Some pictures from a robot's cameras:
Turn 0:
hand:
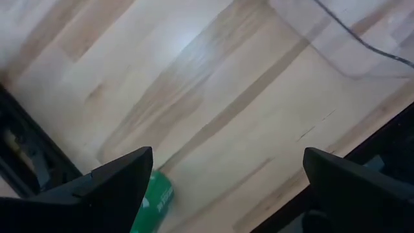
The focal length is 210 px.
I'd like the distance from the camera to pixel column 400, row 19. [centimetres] Approx. 23.5 cm
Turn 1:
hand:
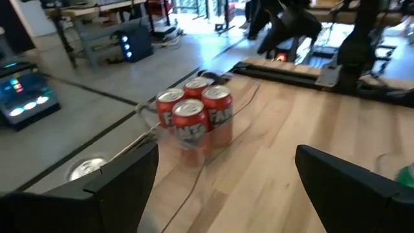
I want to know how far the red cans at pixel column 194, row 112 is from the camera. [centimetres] Approx. 36.9 cm
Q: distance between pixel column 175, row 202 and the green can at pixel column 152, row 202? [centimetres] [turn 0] Approx. 6.5 cm
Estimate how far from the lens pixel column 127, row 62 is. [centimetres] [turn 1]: Approx. 341.9 cm
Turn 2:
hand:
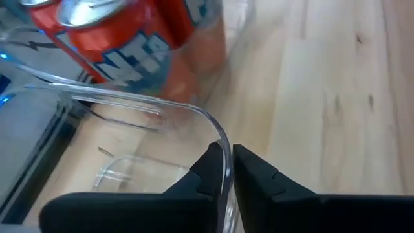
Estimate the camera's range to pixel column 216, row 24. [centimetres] Approx. 20.0 cm
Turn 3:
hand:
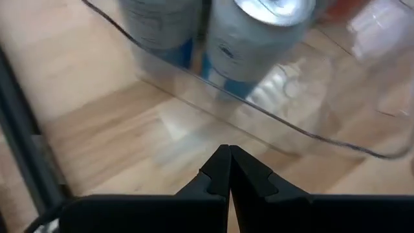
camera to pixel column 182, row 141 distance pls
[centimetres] Approx. 22.4 cm
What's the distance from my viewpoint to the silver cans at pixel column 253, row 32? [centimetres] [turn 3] Approx. 12.2 cm
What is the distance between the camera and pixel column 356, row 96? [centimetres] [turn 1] Approx. 61.2 cm
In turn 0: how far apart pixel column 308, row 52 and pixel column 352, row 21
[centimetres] Approx. 5.9 cm
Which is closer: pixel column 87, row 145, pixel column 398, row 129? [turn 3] Pixel column 87, row 145
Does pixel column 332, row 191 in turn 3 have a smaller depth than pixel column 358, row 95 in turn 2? No
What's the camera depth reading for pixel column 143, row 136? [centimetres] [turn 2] Approx. 21.7 cm
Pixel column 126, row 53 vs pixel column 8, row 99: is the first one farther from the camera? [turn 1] Yes
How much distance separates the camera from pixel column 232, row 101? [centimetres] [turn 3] Approx. 24.1 cm
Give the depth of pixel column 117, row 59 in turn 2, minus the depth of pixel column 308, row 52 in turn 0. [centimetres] -10.7 cm
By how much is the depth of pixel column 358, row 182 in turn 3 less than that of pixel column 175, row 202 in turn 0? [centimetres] 5.0 cm
